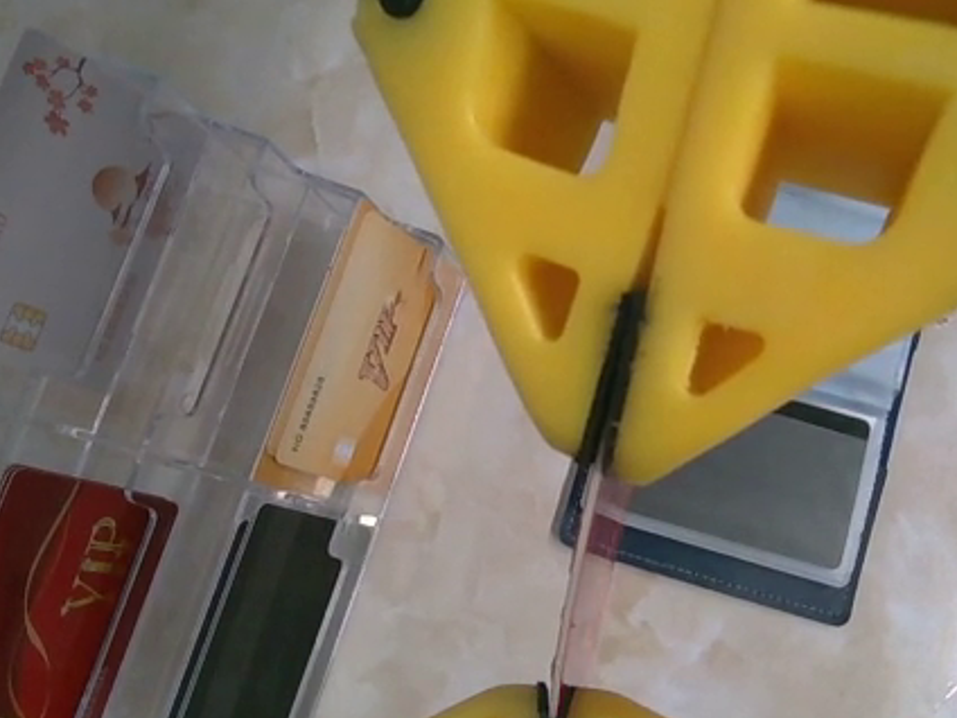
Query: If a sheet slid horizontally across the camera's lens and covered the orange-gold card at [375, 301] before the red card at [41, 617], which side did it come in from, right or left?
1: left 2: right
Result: 2: right
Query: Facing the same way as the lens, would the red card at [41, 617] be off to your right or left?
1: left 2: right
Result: 1: left
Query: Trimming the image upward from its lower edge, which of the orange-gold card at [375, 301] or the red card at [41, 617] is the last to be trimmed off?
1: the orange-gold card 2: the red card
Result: 1: the orange-gold card
